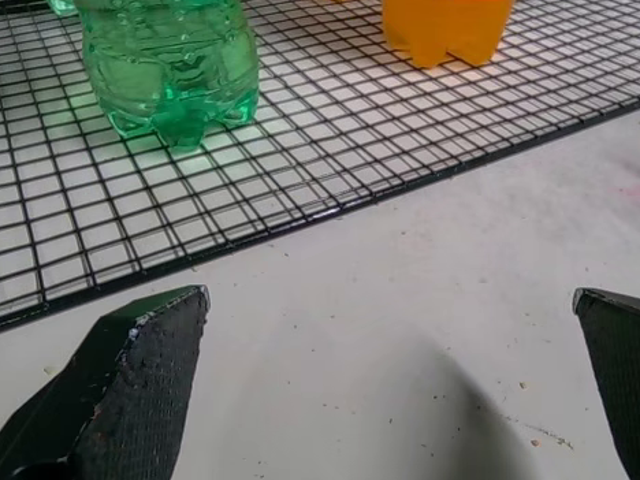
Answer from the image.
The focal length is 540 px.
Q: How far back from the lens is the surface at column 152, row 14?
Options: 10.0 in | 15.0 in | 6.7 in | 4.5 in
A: 6.7 in
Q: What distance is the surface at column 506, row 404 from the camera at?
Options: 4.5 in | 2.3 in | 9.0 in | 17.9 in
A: 4.5 in
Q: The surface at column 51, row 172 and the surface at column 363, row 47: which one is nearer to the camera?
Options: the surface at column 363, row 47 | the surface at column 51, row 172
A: the surface at column 51, row 172
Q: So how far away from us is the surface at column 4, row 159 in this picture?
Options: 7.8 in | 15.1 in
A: 7.8 in
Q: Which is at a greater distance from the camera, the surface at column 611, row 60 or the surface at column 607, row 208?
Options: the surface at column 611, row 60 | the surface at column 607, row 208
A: the surface at column 611, row 60
